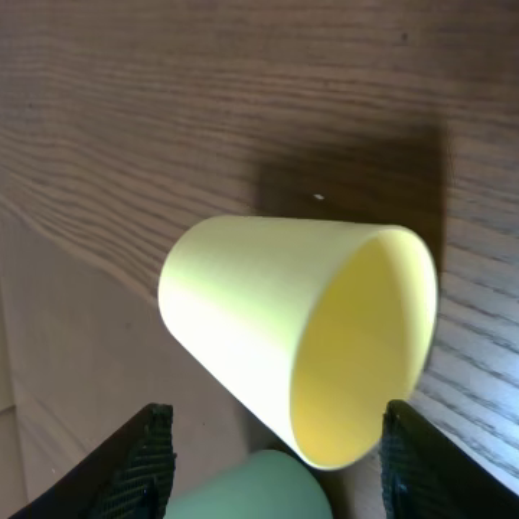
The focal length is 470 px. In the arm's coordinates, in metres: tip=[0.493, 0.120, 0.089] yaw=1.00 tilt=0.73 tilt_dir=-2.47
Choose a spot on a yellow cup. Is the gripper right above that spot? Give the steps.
Yellow cup: pixel (299, 297)
Going straight down, the gripper lands at: (436, 309)
Offset right in the image ≈ -0.014 m
Offset up in the image ≈ 0.016 m
Image right, in the arm's axes = (cos(yaw), sin(yaw)) = (cos(1.00), sin(1.00)) = (0.540, 0.841)
Image up, in the arm's axes = (-sin(yaw), cos(yaw)) = (-0.841, 0.540)
Move = offset right · image right + offset up · image up = -0.014 · (0.540, 0.841) + 0.016 · (-0.841, 0.540) = (-0.021, -0.003) m
Goal = tip + move = (0.493, 0.120) + (-0.021, -0.003) = (0.472, 0.117) m
Length of the move = √((-0.021)² + (-0.003)²) = 0.021 m
Lined up (within 0.02 m)? 0.021 ≥ 0.02, so no
